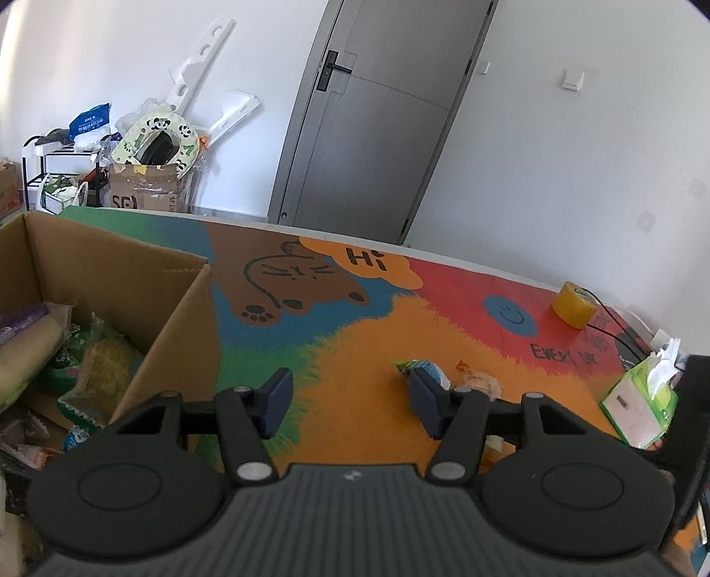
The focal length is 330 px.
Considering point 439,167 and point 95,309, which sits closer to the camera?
point 95,309

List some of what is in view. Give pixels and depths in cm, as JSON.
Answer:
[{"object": "cardboard box", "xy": [177, 310], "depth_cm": 12.3}]

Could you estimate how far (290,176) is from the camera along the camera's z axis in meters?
1.742

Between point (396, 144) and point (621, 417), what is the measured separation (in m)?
1.769

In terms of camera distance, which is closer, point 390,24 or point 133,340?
point 133,340

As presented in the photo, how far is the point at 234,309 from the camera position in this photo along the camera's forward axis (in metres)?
0.283

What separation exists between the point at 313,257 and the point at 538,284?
0.456 metres

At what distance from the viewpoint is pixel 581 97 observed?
81.2 centimetres

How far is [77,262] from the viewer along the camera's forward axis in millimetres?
147

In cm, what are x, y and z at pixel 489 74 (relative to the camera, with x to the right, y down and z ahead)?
(71.7, -116.6, 133.8)

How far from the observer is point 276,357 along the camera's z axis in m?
0.255

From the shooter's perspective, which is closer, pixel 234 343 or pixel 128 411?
pixel 128 411

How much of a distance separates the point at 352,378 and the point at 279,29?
5.684 feet

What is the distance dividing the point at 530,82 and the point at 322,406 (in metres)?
1.531

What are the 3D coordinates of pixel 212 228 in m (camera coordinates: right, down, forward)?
(-0.176, -0.086, 0.383)

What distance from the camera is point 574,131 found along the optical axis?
0.867 metres

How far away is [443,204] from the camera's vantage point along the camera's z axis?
1.709 metres

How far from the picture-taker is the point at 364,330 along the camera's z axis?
0.315 metres
